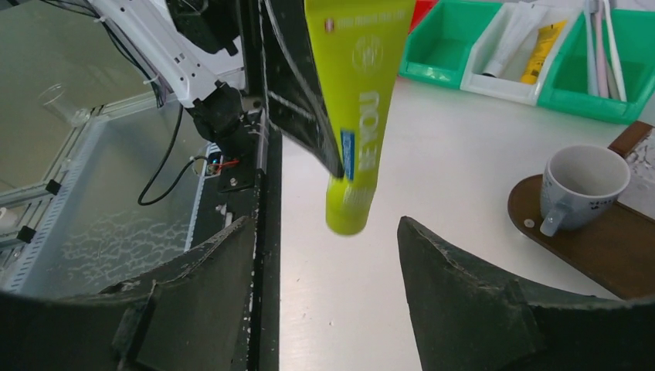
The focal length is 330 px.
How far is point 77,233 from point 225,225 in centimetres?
33.0

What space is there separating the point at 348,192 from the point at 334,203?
0.014 meters

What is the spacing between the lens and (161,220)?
60.3 centimetres

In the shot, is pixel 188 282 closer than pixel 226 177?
Yes

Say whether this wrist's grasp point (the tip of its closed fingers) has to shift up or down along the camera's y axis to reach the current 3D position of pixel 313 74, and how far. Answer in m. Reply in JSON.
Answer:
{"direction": "up", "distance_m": 0.079}

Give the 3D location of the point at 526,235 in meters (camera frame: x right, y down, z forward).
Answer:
(0.239, 0.061, 0.403)

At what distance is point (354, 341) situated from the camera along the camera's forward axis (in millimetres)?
398

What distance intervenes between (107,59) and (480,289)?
1.115m

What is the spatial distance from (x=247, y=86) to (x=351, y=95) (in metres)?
0.111

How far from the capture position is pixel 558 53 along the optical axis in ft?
1.589

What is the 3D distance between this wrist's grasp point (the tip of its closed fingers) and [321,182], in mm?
412

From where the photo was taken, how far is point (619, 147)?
37.3 centimetres

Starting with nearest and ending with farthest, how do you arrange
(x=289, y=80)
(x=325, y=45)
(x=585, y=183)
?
(x=325, y=45), (x=289, y=80), (x=585, y=183)

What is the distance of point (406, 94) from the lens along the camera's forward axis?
63.4cm

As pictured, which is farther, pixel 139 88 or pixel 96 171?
pixel 139 88

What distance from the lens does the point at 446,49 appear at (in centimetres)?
68.0

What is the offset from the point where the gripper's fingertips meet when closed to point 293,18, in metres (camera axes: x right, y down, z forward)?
(-0.019, -0.108, 0.032)

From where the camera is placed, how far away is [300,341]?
16.36 inches

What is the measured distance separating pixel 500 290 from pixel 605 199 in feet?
1.090

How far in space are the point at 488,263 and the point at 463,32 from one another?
0.703m

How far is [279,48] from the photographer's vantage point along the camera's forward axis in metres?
0.200

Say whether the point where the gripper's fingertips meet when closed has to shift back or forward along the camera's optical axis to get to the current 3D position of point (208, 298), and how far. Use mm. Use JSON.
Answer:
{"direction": "back", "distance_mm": 60}

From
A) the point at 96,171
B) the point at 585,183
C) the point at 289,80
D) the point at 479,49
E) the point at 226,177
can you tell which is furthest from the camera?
the point at 96,171

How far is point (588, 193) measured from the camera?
35.5 centimetres

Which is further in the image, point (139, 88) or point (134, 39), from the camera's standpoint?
point (139, 88)

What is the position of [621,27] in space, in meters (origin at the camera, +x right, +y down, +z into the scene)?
(0.446, -0.242, 0.506)

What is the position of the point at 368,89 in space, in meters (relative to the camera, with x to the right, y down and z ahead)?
(0.016, -0.041, 0.142)
